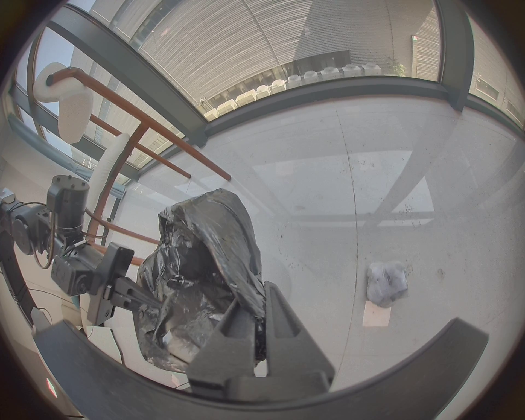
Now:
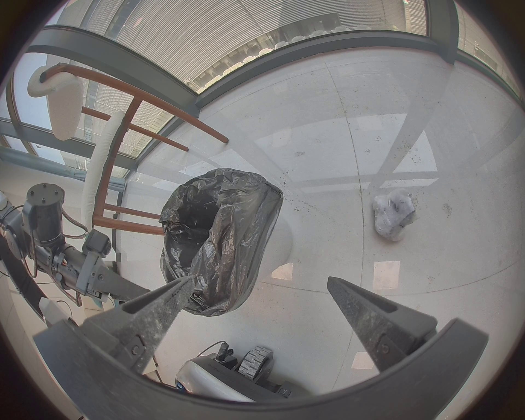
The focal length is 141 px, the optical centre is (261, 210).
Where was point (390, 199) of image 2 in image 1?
[385, 269]
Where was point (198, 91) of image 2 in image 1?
[209, 118]
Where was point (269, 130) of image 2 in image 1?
[272, 175]
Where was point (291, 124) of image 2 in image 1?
[295, 173]
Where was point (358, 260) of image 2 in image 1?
[346, 323]
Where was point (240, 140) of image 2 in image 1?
[243, 179]
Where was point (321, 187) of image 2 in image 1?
[318, 246]
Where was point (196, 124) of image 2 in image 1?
[198, 157]
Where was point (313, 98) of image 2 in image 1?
[321, 148]
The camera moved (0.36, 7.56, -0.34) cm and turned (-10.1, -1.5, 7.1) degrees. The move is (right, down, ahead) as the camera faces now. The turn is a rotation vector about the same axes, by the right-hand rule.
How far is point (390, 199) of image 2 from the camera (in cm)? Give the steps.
Same point in image 1: (385, 269)
Lens distortion: too large to triangulate
Estimated depth ≈ 23.8 cm
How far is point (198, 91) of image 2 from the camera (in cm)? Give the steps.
Same point in image 1: (209, 118)
Lens distortion: too large to triangulate
Estimated depth ≈ 71.3 cm
